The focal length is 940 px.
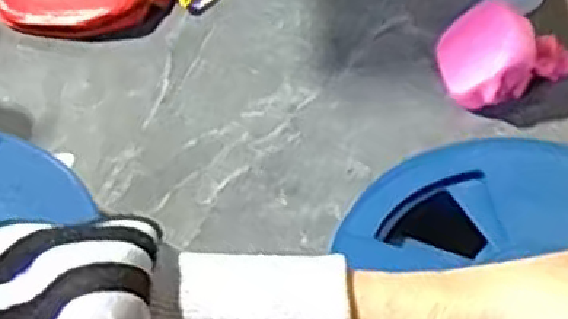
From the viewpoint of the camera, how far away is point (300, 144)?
987 millimetres

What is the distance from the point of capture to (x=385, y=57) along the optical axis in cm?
108.1

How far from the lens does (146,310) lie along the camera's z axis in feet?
0.836

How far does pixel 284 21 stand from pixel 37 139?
1.087ft

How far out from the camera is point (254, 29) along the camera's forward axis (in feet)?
3.672

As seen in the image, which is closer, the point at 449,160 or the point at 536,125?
the point at 449,160

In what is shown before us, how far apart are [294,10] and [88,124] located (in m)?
0.298

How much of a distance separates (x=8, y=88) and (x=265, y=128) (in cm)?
30.5

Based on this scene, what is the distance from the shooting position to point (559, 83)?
1.037m

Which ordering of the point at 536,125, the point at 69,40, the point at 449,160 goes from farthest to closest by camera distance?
the point at 69,40
the point at 536,125
the point at 449,160

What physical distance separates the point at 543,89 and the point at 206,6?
1.350 ft

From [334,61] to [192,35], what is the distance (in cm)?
17.4

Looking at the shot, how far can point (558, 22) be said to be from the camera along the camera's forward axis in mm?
1105

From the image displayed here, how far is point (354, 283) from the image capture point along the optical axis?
0.267 metres

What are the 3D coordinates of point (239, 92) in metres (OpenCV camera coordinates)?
(-0.049, -0.075, 1.043)

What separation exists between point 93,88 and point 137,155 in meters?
0.116

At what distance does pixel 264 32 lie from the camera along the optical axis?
3.653 ft

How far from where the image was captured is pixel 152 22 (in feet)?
3.699

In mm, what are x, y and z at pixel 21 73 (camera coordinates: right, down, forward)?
(-305, -100, 1071)

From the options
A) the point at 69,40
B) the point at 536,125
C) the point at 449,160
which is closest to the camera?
the point at 449,160

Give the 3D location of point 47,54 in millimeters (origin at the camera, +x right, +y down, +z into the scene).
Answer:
(-280, -124, 1092)

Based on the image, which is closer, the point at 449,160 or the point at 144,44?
the point at 449,160

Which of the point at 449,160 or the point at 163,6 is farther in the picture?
the point at 163,6
